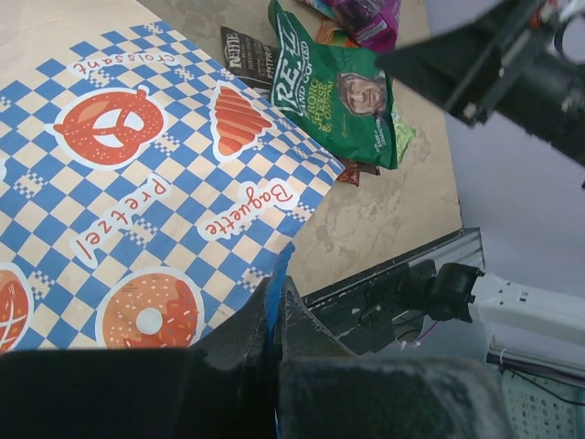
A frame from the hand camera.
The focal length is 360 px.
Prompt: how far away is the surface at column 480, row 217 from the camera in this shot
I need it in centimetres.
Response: Approximately 81.6 cm

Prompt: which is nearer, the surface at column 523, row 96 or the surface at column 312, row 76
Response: The surface at column 523, row 96

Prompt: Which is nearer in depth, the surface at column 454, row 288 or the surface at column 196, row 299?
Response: The surface at column 196, row 299

